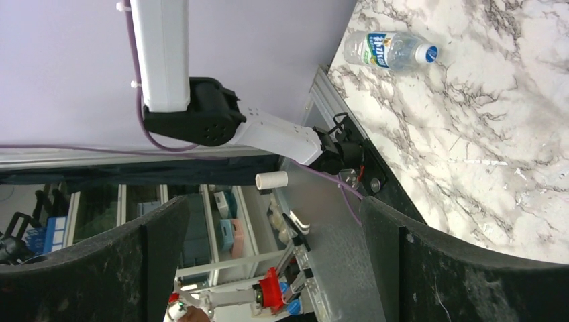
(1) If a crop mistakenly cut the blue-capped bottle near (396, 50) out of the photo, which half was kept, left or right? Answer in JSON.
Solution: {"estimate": "left"}
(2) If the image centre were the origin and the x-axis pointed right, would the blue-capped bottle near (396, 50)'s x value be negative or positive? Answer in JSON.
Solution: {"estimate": "positive"}
